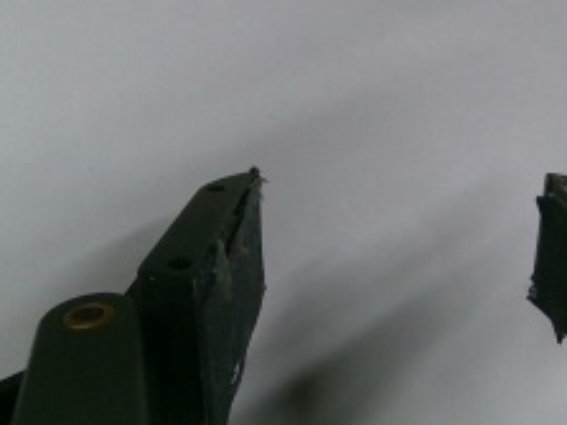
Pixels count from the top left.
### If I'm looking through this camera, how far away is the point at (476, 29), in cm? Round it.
16 cm

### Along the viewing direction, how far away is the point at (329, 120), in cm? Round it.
15 cm

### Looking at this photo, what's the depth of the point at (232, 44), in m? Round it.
0.15 m

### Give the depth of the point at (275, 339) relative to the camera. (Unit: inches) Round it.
5 in

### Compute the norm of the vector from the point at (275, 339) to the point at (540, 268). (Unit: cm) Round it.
6 cm

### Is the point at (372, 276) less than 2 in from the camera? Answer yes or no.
No

